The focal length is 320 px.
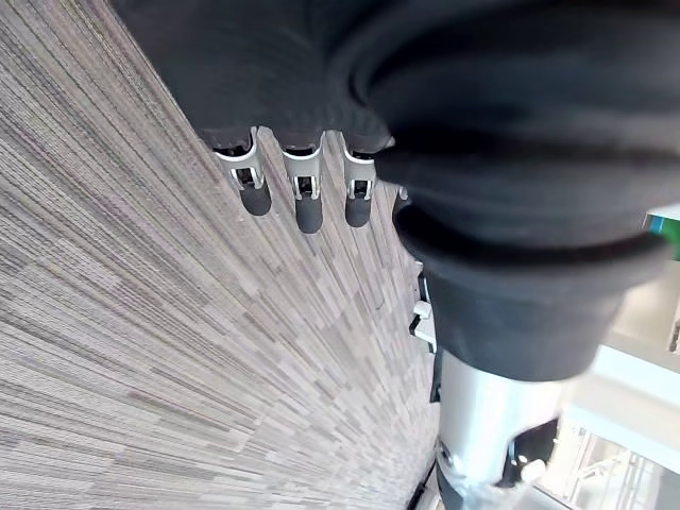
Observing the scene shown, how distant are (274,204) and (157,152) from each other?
30.0 centimetres

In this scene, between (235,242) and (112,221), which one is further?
(235,242)

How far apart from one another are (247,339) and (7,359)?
1.638 feet

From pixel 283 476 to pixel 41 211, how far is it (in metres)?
1.406

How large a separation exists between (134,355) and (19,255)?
0.294m

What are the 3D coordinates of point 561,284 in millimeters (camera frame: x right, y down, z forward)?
(44, 4, 66)

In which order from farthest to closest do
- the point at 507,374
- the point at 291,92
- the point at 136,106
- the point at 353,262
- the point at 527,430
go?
the point at 353,262 → the point at 136,106 → the point at 527,430 → the point at 507,374 → the point at 291,92

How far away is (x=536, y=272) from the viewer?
6.6 cm

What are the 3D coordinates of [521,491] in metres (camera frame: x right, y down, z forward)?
(0.103, 0.136, 0.193)

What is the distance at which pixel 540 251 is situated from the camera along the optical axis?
65mm

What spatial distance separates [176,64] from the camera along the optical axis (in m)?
0.058

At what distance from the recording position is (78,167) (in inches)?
19.64

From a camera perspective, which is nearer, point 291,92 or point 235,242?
point 291,92

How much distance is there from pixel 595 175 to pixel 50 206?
26.41 inches

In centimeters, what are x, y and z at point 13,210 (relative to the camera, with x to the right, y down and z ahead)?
(-49.0, -8.1, 45.6)

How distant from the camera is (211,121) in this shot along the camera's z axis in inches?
3.37

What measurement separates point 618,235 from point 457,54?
48 millimetres

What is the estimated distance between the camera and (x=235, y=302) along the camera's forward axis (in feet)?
2.791

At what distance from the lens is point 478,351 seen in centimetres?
12.2

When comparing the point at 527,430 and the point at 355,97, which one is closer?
the point at 355,97

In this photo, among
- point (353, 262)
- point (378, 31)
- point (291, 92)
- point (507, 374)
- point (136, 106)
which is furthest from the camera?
point (353, 262)

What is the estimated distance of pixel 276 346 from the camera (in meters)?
1.060

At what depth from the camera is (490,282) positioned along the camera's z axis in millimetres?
73
